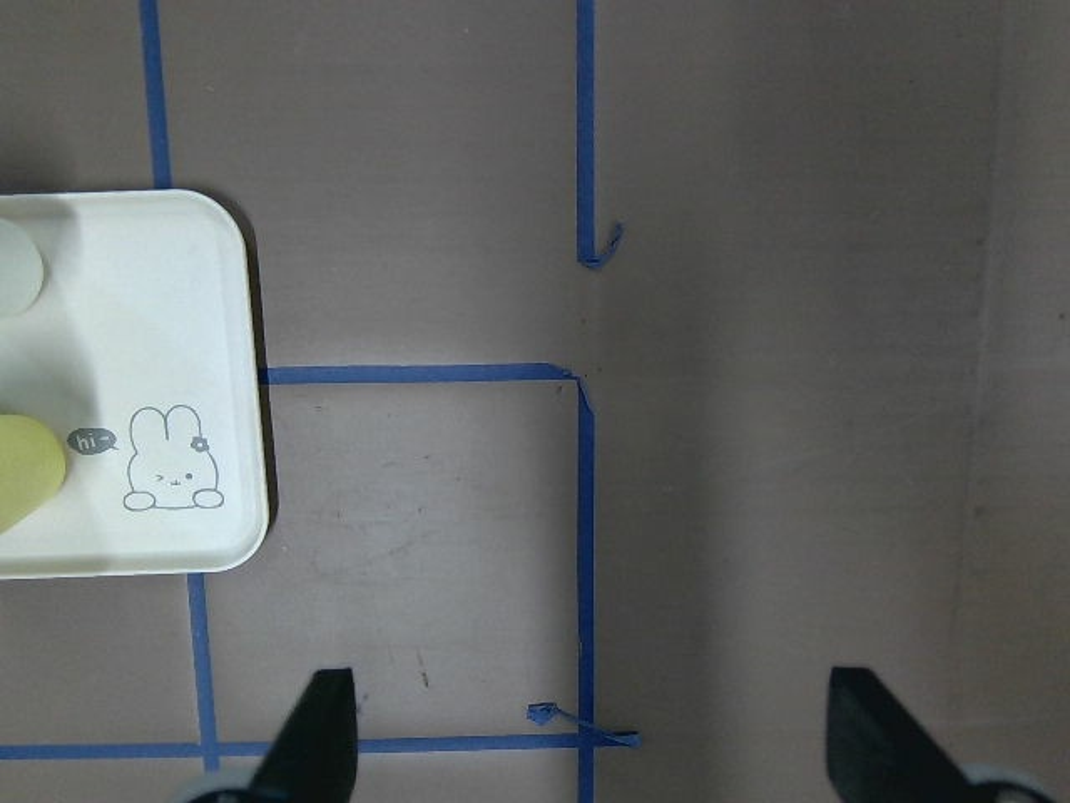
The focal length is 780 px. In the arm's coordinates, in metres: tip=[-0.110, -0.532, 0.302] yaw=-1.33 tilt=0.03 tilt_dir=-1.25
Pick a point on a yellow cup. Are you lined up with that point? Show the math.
Yellow cup: pixel (30, 452)
Where the gripper would land: (546, 443)
Gap right in the image: about -0.285 m
Gap up in the image: about 0.007 m
Image right, in the arm's axes = (cos(yaw), sin(yaw)) = (cos(-1.33), sin(-1.33)) = (0.238, -0.971)
Image up, in the arm's axes = (-sin(yaw), cos(yaw)) = (0.971, 0.238)
Move = gap right * image right + gap up * image up = -0.285 * (0.238, -0.971) + 0.007 * (0.971, 0.238) = (-0.061, 0.278) m
New position = tip + move = (-0.110, -0.532) + (-0.061, 0.278) = (-0.171, -0.254) m
Length of the move = sqrt((-0.061)^2 + 0.278^2) = 0.285 m
Lined up (within 0.02 m)? 0.285 >= 0.02, so no
